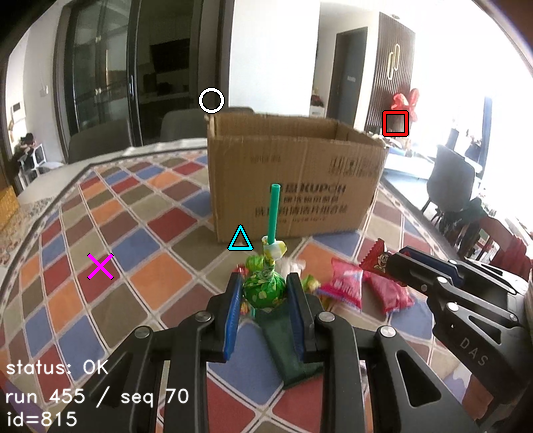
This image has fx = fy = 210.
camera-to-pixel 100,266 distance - 22.7 cm
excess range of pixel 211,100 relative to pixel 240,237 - 102.6 cm
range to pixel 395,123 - 208.6 cm
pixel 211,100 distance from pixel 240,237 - 146.2 cm
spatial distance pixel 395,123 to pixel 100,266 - 309.9 cm
